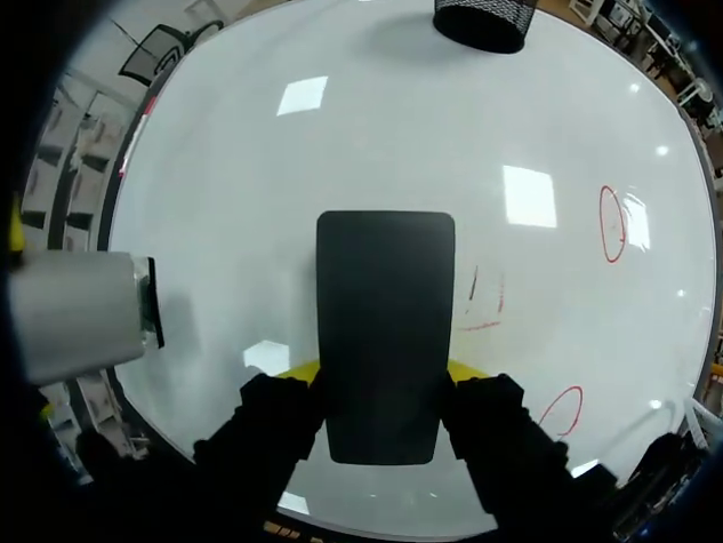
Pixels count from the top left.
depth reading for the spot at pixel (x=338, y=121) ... 12.5 cm
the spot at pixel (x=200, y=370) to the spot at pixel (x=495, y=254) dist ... 21.1 cm
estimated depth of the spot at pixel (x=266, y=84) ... 13.9 cm
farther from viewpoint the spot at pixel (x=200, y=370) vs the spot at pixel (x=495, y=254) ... the spot at pixel (x=200, y=370)
